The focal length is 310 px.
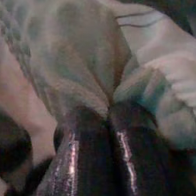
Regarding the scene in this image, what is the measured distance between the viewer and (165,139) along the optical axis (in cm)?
8.3

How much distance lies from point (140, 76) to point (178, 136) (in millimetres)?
23

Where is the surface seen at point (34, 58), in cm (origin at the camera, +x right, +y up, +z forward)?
(-2.3, 1.4, 11.5)

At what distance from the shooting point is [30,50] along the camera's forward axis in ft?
0.39

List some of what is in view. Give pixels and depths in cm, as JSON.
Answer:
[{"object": "pillow", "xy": [89, 43], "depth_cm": 11.4}]

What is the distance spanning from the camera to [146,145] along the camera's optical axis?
69 millimetres

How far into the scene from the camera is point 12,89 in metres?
1.11

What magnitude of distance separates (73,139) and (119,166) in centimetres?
1.2

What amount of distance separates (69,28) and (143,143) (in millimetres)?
61

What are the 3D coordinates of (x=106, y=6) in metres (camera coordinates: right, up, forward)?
(0.003, 0.037, 0.127)

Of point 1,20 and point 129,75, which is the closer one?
point 129,75

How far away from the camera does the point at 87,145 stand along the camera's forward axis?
68 mm

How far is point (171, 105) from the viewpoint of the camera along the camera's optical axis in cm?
8.5

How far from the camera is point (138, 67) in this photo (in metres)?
0.11

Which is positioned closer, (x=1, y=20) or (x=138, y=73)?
(x=138, y=73)

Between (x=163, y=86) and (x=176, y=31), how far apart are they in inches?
1.93

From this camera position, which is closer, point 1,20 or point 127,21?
point 127,21

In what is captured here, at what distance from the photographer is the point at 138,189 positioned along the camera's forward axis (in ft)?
0.20
